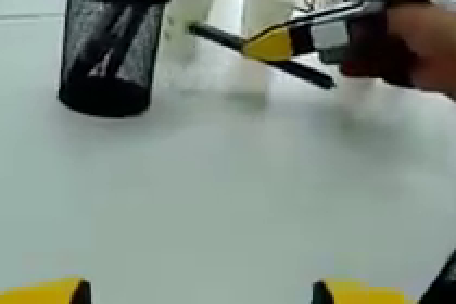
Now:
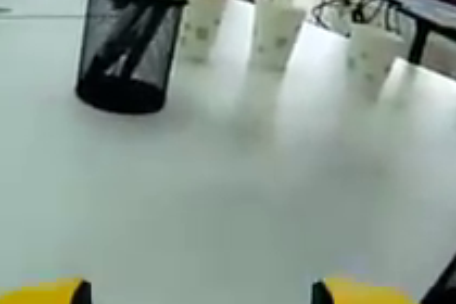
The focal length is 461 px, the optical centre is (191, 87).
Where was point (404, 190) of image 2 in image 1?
[401, 185]
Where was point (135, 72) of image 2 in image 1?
[120, 72]
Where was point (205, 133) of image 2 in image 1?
[196, 131]
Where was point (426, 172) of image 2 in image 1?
[423, 166]
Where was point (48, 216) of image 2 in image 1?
[33, 228]
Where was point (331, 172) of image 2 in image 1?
[325, 170]
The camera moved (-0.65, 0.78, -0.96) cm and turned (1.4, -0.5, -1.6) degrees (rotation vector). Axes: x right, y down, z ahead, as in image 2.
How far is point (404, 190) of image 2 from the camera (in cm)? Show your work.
Match in image 1: (401, 185)
Lens distortion: too large to triangulate
Depth ≈ 33.9 cm
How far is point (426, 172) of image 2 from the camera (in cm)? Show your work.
Match in image 1: (423, 166)
Lens distortion: too large to triangulate
Depth ≈ 37.8 cm
